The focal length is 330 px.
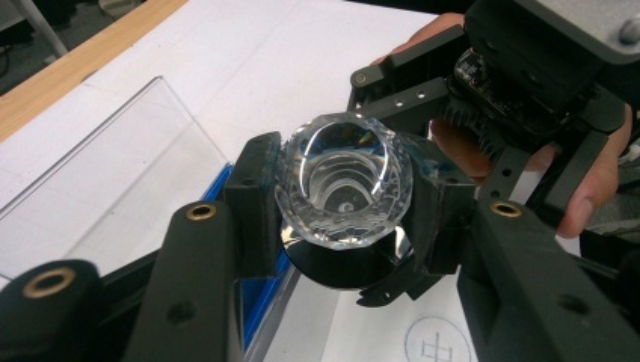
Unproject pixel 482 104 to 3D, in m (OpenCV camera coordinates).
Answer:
(0.068, -0.031, 0.135)

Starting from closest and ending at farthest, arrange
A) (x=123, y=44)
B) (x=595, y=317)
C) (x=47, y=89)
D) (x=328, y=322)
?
(x=595, y=317)
(x=328, y=322)
(x=47, y=89)
(x=123, y=44)

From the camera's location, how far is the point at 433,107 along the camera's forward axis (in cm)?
15.0

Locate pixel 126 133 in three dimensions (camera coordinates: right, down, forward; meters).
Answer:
(-0.119, -0.029, 0.200)

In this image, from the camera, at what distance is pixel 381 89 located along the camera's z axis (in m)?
0.161

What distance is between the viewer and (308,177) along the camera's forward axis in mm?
97

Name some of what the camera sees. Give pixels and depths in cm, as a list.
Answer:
- faceted crystal handle (343, 187): 9.7 cm

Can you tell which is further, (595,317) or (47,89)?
(47,89)

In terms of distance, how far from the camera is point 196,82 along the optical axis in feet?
1.174

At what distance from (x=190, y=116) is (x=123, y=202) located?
0.318 ft

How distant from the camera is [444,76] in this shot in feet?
0.535

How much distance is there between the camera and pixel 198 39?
0.407 meters

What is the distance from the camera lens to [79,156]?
0.178 metres

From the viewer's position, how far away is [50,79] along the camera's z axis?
1.286 ft

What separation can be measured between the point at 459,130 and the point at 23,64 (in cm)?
197.4

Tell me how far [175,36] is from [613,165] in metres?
0.448

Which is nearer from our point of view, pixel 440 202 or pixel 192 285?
pixel 192 285

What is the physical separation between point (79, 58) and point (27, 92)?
7.5cm
